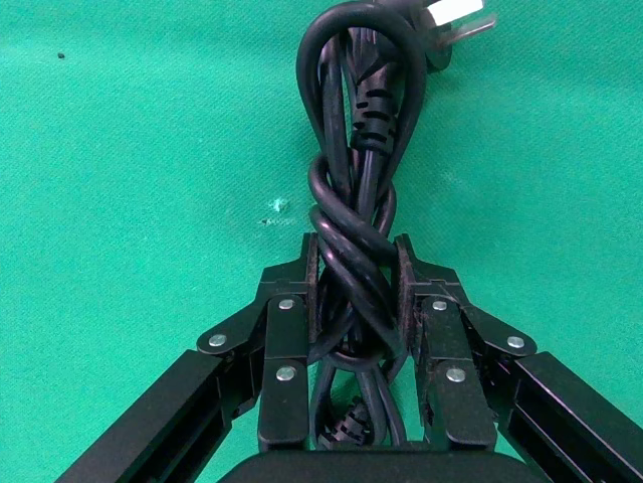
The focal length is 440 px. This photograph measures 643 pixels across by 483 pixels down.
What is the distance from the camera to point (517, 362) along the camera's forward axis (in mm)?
102

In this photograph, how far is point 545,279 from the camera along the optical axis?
0.178 metres

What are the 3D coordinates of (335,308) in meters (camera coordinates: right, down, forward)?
(0.005, 0.024, 0.154)

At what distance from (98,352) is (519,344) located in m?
0.189

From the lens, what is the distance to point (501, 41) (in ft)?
0.538

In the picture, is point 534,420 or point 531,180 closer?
point 534,420

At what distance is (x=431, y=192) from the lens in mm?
177

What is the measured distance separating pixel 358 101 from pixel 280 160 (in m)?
0.049

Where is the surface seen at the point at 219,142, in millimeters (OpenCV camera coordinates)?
(-43, -41, 185)

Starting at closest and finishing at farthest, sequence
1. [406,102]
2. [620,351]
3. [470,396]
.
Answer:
[470,396]
[406,102]
[620,351]

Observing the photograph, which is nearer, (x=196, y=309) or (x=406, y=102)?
(x=406, y=102)

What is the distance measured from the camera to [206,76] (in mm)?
180

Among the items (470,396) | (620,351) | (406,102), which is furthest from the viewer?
(620,351)

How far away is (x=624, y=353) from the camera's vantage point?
0.180 metres

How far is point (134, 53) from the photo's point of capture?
0.182 metres

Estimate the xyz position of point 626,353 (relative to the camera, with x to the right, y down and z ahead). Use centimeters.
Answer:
(12.9, 4.7, 18.0)

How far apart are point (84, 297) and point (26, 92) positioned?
93 millimetres

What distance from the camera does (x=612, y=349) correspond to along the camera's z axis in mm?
180

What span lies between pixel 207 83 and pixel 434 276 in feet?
0.394

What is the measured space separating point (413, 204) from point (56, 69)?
161 mm

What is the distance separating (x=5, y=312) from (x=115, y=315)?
0.057 metres

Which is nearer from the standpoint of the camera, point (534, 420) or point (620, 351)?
point (534, 420)

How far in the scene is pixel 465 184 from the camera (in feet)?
0.573
